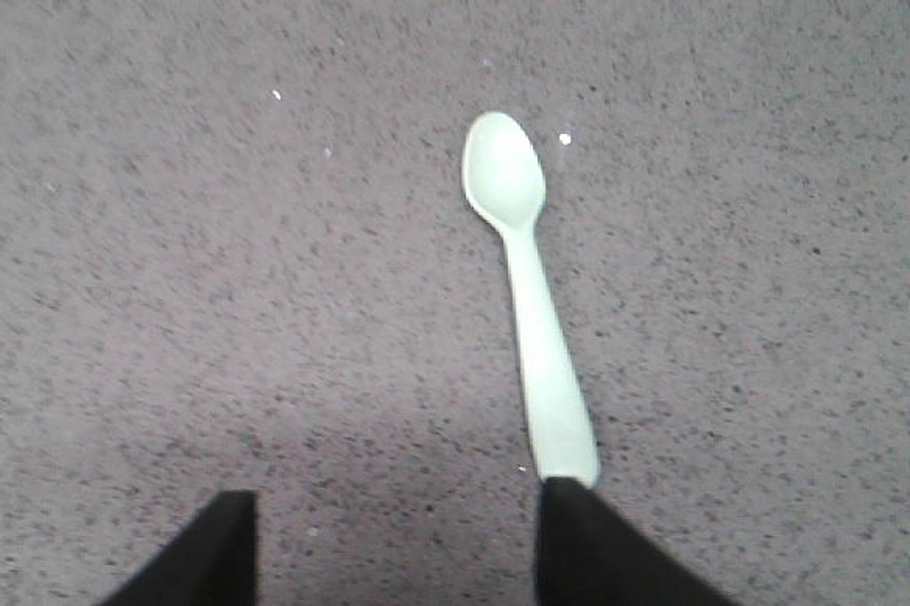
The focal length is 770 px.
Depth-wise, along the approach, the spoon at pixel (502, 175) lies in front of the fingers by 22.1 centimeters.
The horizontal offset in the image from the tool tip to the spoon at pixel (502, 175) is 4.9 centimeters right.
